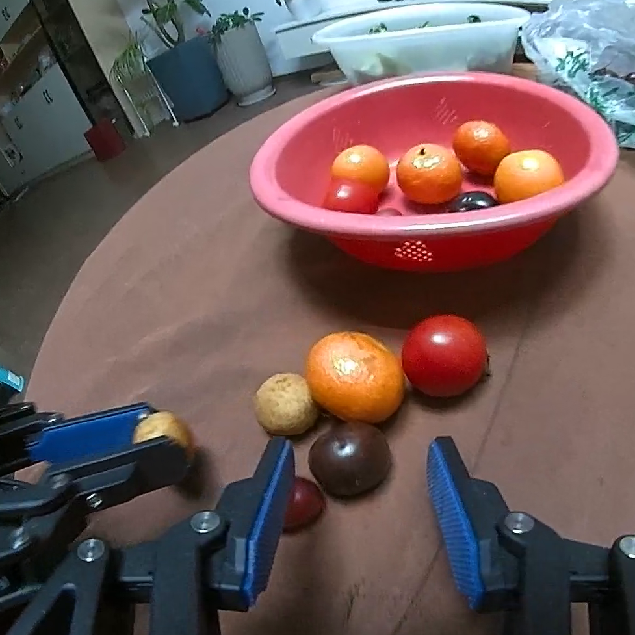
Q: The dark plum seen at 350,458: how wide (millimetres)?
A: About 28 millimetres, judging by the image.
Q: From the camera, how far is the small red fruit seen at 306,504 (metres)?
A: The depth is 0.128 metres.
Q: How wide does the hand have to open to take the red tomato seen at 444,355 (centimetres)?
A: I'd say 3.1 centimetres.
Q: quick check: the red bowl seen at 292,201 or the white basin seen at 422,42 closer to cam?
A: The red bowl, it seems.
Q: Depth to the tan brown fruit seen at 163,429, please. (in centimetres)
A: The tan brown fruit seen at 163,429 sits about 13.7 centimetres away.
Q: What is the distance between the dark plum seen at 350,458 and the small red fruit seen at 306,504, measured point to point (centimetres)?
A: It comes to 2.4 centimetres.
